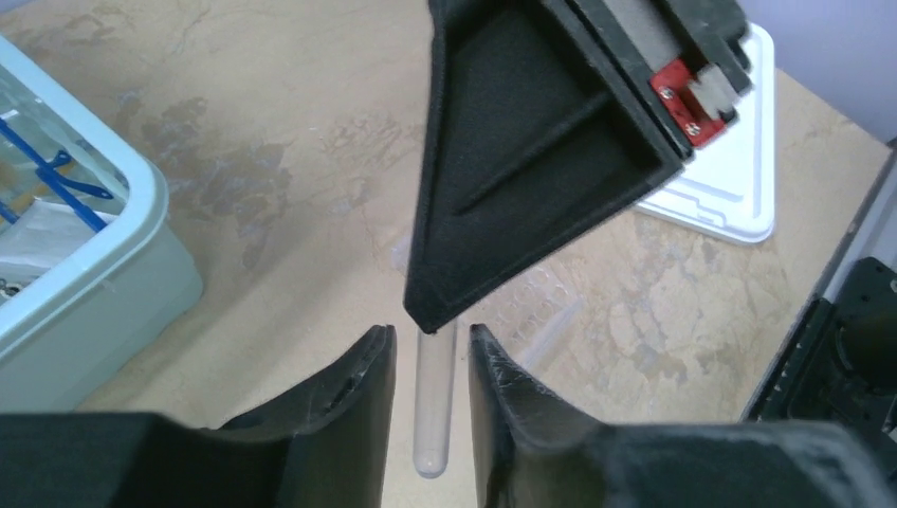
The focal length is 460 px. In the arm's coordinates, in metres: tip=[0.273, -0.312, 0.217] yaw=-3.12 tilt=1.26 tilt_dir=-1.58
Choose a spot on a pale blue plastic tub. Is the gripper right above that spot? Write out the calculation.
Pale blue plastic tub: at (88, 314)
Where the gripper would land: (431, 335)
Offset right in the image ≈ -0.167 m
Offset up in the image ≈ 0.029 m
Image right, in the arm's axes = (cos(yaw), sin(yaw)) = (cos(-3.12), sin(-3.12)) = (-1.000, -0.022)
Image up, in the arm's axes = (-sin(yaw), cos(yaw)) = (0.022, -1.000)
Move = offset right · image right + offset up · image up = -0.167 · (-1.000, -0.022) + 0.029 · (0.022, -1.000) = (0.168, -0.025) m
Goal = tip + move = (0.273, -0.312) + (0.168, -0.025) = (0.441, -0.337) m
Length of the move = √(0.168² + (-0.025)²) = 0.170 m
Lined up (within 0.02 m)? 0.170 ≥ 0.02, so no
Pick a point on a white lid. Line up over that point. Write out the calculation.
White lid: at (717, 198)
Where the gripper would land: (431, 335)
Offset right in the image ≈ 0.280 m
Offset up in the image ≈ 0.192 m
Image right, in the arm's axes = (cos(yaw), sin(yaw)) = (cos(-3.12), sin(-3.12)) = (-1.000, -0.022)
Image up, in the arm's axes = (-sin(yaw), cos(yaw)) = (0.022, -1.000)
Move = offset right · image right + offset up · image up = 0.280 · (-1.000, -0.022) + 0.192 · (0.022, -1.000) = (-0.276, -0.198) m
Goal = tip + move = (0.273, -0.312) + (-0.276, -0.198) = (-0.003, -0.510) m
Length of the move = √((-0.276)² + (-0.198)²) = 0.340 m
Lined up to begin with (within 0.02 m)? 0.340 ≥ 0.02, so no
